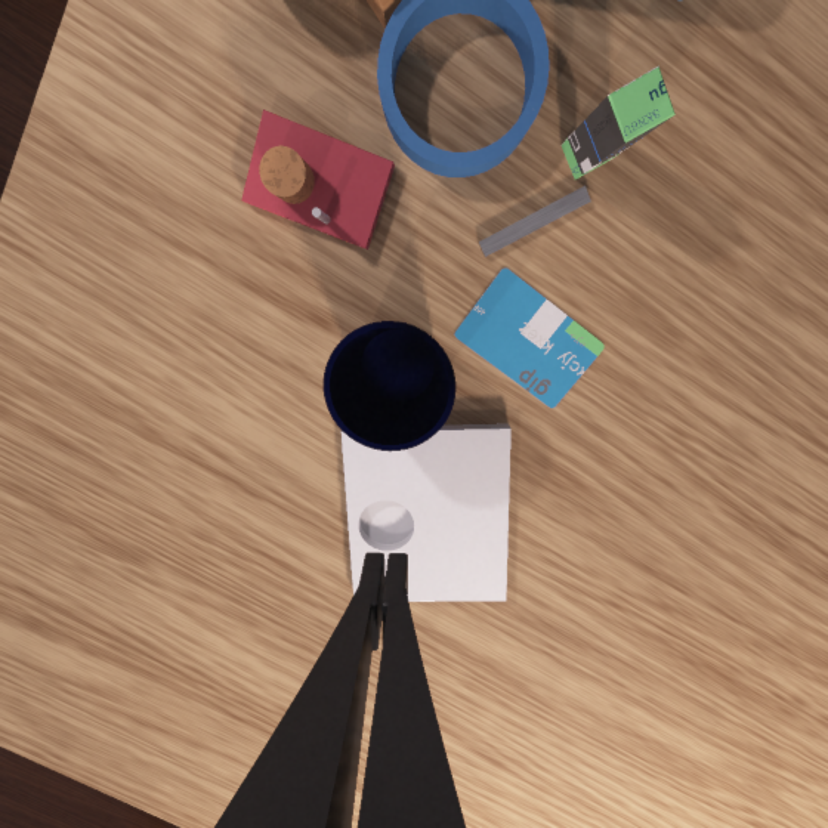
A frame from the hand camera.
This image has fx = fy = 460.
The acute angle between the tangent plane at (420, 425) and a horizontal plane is 85 degrees.
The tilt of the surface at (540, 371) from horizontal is 0 degrees.
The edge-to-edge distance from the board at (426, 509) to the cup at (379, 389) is 0.6 in.
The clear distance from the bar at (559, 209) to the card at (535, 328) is 0.5 in.
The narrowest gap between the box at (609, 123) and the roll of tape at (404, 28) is 0.9 in.
